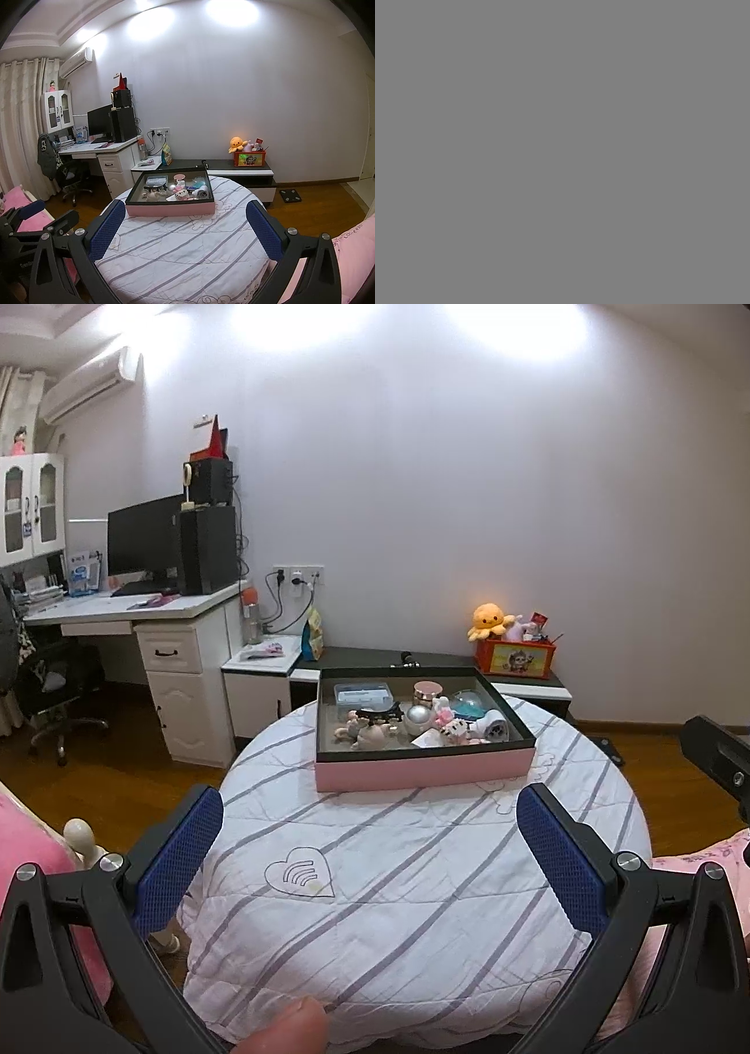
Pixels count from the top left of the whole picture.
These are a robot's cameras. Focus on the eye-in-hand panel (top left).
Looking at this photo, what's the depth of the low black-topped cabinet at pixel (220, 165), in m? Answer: It's roughly 1.473 m from the lens.
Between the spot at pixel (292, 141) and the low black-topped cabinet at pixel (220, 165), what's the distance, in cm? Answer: approx 95.5 cm
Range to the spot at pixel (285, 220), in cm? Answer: Roughly 106.7 cm.
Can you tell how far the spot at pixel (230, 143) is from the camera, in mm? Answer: 1438 mm or so.
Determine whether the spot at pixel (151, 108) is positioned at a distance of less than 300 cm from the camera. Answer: Yes
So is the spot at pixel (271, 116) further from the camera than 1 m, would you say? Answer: Yes
